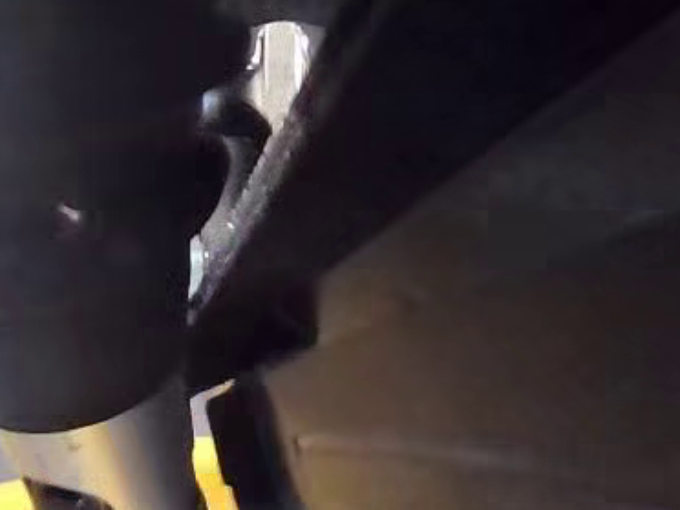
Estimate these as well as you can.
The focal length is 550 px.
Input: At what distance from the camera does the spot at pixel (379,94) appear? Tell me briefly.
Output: It's roughly 6.9 cm from the lens.
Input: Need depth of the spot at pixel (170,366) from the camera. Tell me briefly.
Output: Around 9.8 cm.
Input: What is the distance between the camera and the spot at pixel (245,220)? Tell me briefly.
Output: Roughly 8.4 cm.
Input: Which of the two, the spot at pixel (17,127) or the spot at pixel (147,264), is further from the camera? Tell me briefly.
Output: The spot at pixel (147,264) is farther.
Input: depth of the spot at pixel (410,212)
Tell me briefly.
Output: Close to 8.0 cm.
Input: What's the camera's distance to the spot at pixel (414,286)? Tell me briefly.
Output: It's 8.5 cm away.
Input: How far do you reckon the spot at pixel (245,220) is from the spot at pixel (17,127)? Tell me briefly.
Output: 3.4 cm
